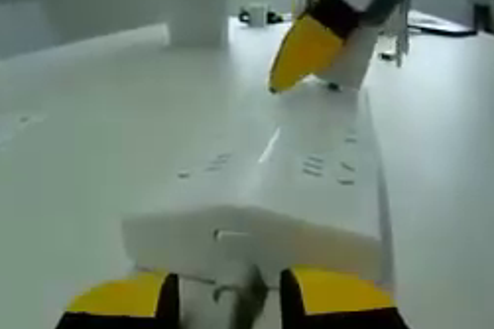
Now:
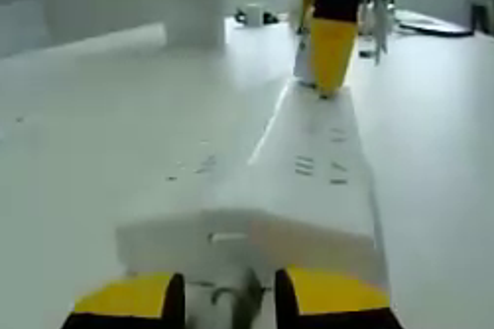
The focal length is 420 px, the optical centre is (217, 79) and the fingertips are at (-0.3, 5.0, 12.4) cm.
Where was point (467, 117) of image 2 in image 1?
[472, 116]
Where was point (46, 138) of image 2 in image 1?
[51, 138]
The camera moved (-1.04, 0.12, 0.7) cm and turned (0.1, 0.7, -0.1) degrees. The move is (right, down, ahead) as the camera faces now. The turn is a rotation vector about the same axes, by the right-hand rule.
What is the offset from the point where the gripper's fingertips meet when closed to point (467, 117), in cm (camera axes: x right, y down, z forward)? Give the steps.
Same point in image 1: (472, 116)
Lens distortion: too large to triangulate
Estimated depth ≈ 28.8 cm
Right of the camera ≈ 19.7 cm
Down from the camera ≈ 3.0 cm
Offset = (right, down, depth) - fingertips = (19.7, 3.0, 28.8) - (-0.3, 5.0, 12.4) = (20.0, -2.0, 16.4) cm
Would the fingertips close on that exact spot? no
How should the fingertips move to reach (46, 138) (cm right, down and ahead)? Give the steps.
Same point in image 1: (51, 138)
Lens distortion: too large to triangulate
Estimated depth ≈ 32.8 cm
Right of the camera ≈ -14.4 cm
Down from the camera ≈ 5.0 cm
Offset = (right, down, depth) - fingertips = (-14.4, 5.0, 32.8) - (-0.3, 5.0, 12.4) = (-14.1, 0.0, 20.4) cm
Would the fingertips close on that exact spot? no
